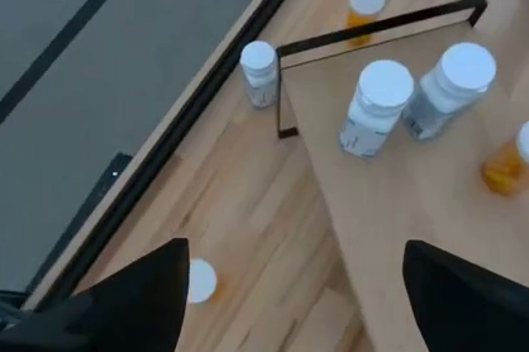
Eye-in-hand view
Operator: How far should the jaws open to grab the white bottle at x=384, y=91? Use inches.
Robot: approx. 1.4 inches
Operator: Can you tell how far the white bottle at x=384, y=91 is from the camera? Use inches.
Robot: approx. 11.5 inches
